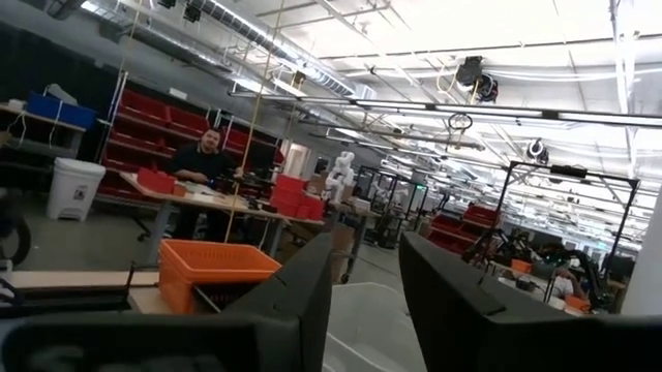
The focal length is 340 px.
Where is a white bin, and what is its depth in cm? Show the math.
Position in the image: (76, 188)
Edge pixels: (71, 218), (81, 160)
Apparent size = √((81 − 71)² + (218 − 160)²) = 59 px
Physical size ≈ 56.8 cm
Distance from the camera = focal length × physical size / apparent size = 340 × 56.8 / 59 = 327.3 cm
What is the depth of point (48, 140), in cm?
316.7
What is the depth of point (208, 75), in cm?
466.2
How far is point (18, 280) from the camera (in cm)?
58.1
